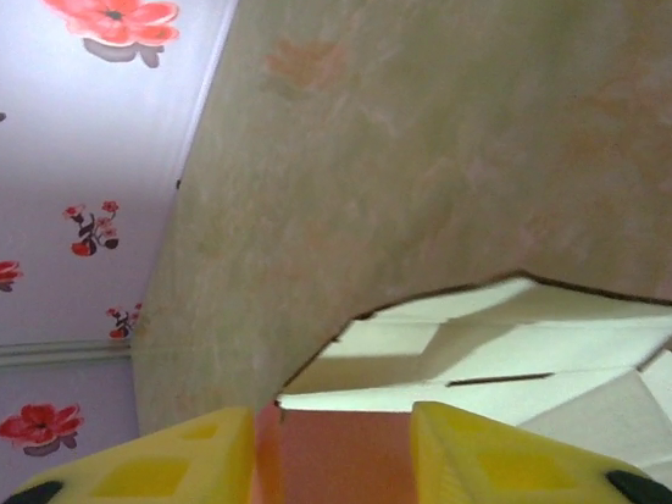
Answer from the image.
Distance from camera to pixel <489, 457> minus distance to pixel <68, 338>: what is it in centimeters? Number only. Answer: -74
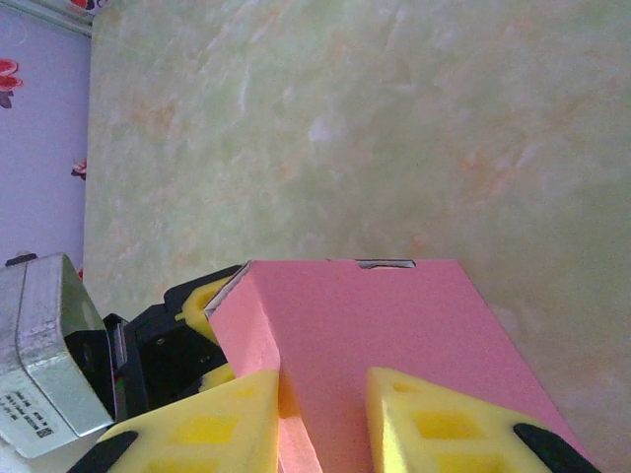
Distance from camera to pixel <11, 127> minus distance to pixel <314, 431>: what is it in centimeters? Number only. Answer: 46
